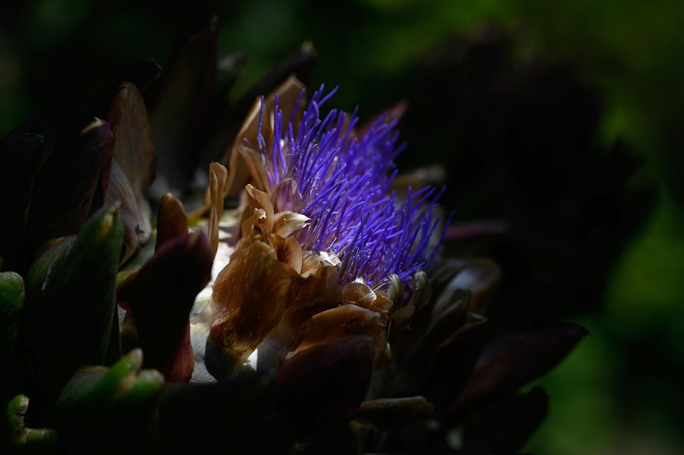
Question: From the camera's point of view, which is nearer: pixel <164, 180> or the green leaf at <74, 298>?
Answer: Going with the green leaf at <74, 298>.

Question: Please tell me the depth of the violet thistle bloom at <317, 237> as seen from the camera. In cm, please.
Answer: It's roughly 29.1 cm from the lens.

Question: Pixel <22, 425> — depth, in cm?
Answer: I'd say 25.8 cm.

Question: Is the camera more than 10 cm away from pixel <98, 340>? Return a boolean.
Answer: True

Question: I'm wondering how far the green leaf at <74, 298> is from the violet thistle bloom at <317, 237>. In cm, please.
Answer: Approximately 5.9 cm.

